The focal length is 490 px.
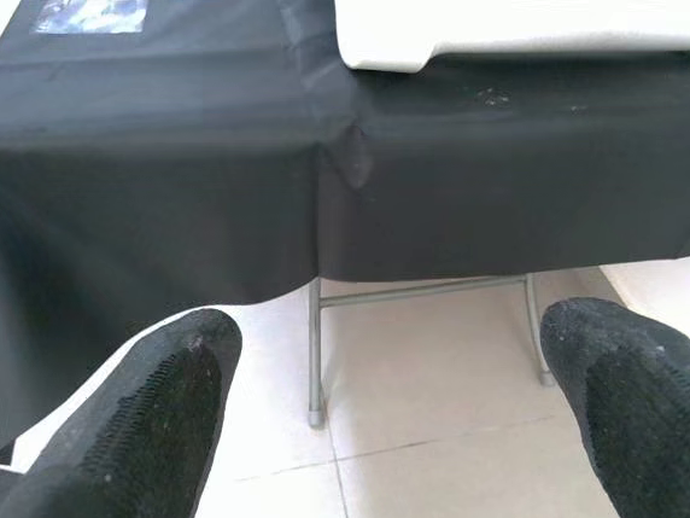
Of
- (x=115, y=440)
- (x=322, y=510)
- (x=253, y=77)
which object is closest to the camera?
(x=115, y=440)

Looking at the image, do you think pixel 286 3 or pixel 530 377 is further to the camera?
pixel 530 377

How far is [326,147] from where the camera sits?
0.880ft

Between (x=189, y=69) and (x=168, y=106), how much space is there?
1.42 inches

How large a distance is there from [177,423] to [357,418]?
2.788 ft

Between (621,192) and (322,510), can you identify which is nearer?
(621,192)

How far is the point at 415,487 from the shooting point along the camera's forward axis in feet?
2.68

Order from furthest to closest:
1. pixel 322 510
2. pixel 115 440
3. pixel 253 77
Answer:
1. pixel 322 510
2. pixel 253 77
3. pixel 115 440

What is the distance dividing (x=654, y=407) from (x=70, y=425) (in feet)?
0.26

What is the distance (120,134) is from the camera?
25.6 cm

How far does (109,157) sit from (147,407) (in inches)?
8.90

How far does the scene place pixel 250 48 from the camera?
0.987 feet

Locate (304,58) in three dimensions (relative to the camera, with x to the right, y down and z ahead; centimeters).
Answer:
(-2.4, -12.0, 29.5)

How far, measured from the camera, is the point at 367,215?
12.03 inches

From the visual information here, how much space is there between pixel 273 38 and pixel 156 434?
0.29 m

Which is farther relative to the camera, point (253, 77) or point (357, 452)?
point (357, 452)

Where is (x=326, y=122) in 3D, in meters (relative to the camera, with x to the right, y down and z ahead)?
(-0.010, -0.073, 0.264)

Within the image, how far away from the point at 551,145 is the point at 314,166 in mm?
145

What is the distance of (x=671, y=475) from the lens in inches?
2.48

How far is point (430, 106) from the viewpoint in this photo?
270 mm

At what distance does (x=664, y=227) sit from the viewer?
0.39 m

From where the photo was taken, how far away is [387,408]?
89.4cm

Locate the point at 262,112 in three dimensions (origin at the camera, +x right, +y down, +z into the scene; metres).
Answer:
(-0.044, -0.078, 0.265)
